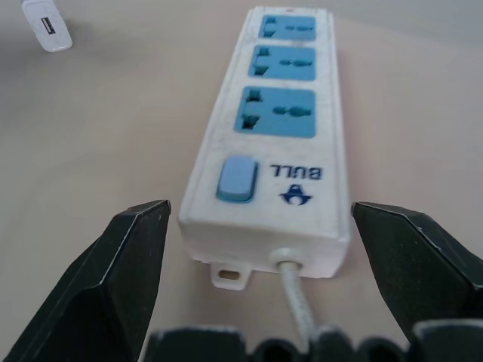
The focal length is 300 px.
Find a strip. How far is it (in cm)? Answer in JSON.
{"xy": [271, 144], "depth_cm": 13.1}
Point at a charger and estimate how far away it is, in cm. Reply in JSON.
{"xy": [47, 26], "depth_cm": 22.9}
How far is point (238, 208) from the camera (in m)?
0.11
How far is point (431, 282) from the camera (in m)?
0.07
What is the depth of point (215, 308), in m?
0.12
